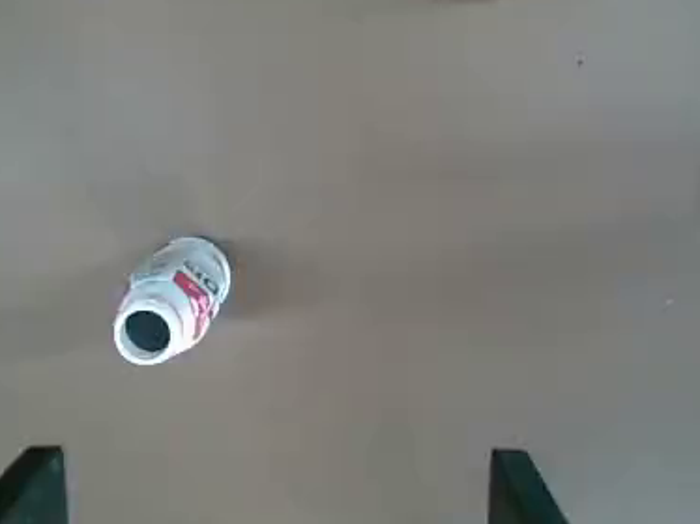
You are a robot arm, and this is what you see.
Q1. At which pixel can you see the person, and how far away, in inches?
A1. I can't answer that: there isn't a person in the photo.

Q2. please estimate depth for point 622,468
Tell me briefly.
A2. Roughly 26.3 in from the viewpoint.

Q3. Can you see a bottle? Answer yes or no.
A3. Yes.

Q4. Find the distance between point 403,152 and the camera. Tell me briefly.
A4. Somewhere near 23.9 in.

